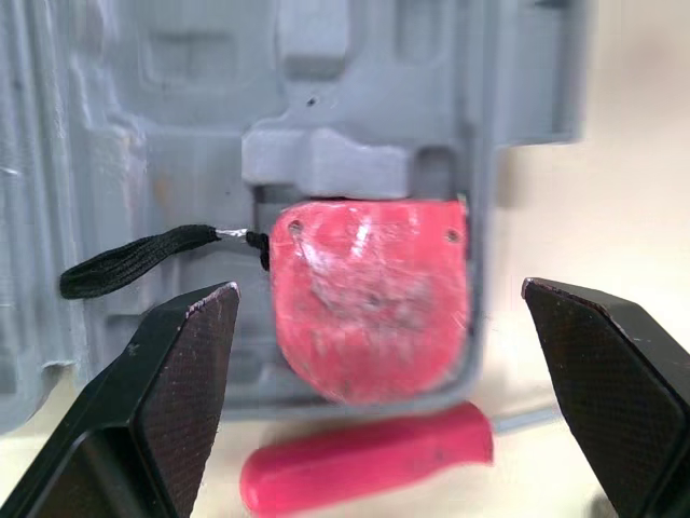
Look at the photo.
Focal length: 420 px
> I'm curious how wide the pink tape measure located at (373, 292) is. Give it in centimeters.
5.2
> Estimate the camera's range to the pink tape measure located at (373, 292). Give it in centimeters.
10.9
